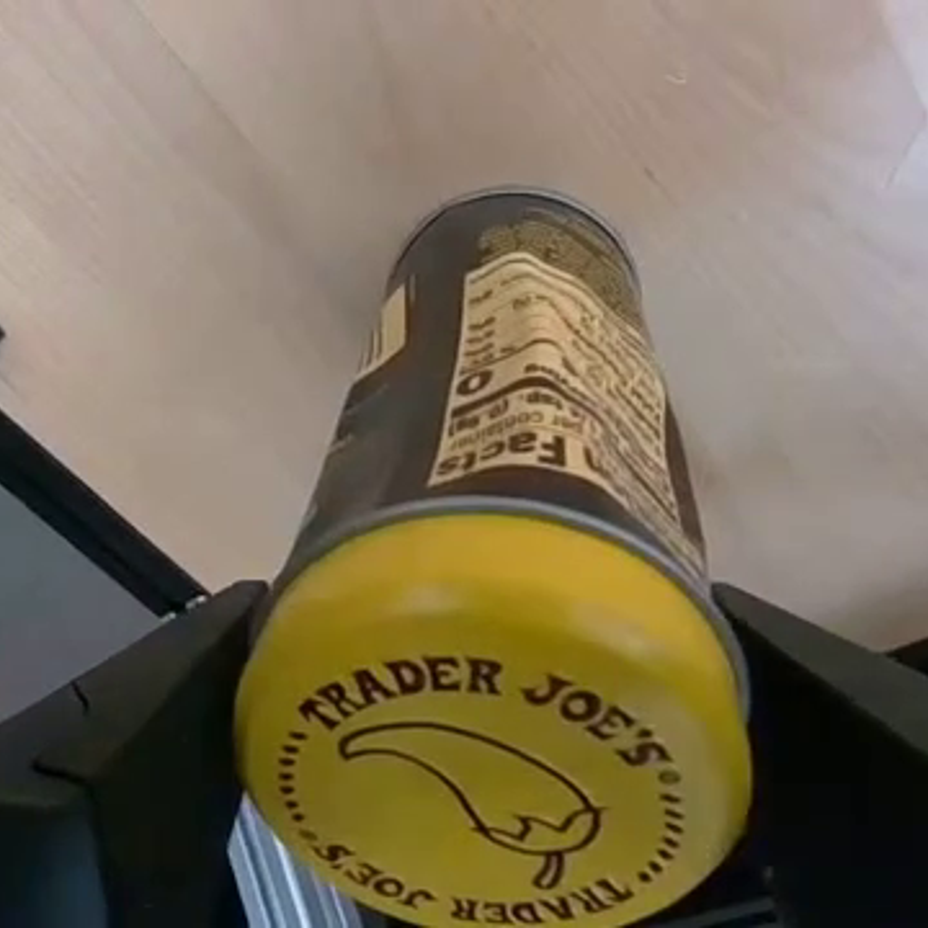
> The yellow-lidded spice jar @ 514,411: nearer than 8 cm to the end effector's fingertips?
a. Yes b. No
a.
